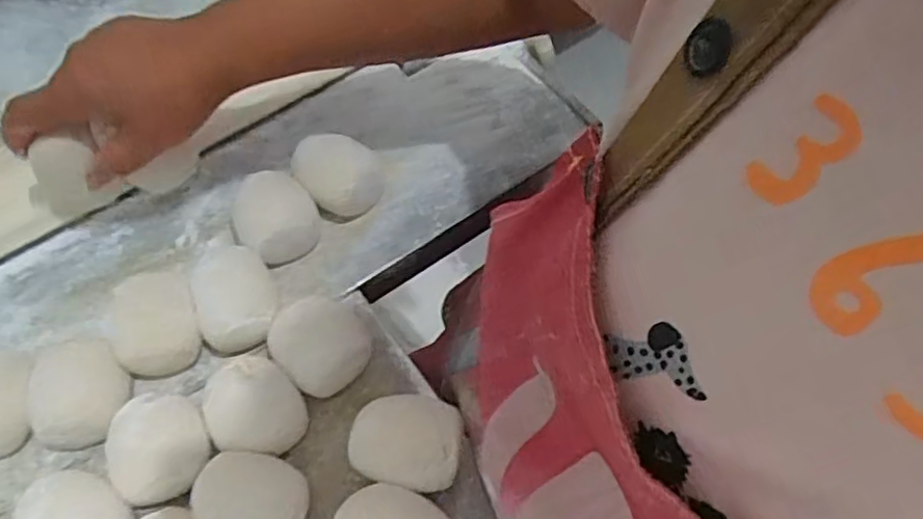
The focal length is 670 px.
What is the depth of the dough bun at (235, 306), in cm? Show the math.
Endpoints: (234, 245), (234, 353)
Real size: about 7.1 cm
Size in the image = 353 - 245 = 108 px
Distance = focal length * real size / size in the image = 670 * 7.1 / 108 = 44.0 cm
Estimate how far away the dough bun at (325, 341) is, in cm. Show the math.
Endpoints: (288, 305), (350, 383)
Real size: about 6.4 cm
Size in the image = sqrt((350 - 288)^2 + (383 - 305)^2) = 100 px
Distance = focal length * real size / size in the image = 670 * 6.4 / 100 = 42.9 cm
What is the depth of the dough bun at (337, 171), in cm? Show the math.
Endpoints: (292, 174), (384, 174)
Real size: about 6.6 cm
Size in the image = 384 - 292 = 92 px
Distance = focal length * real size / size in the image = 670 * 6.6 / 92 = 48.1 cm
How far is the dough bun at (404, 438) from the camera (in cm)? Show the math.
Endpoints: (347, 446), (461, 446)
Real size: about 6.9 cm
Size in the image = 461 - 347 = 114 px
Distance = focal length * real size / size in the image = 670 * 6.9 / 114 = 40.6 cm
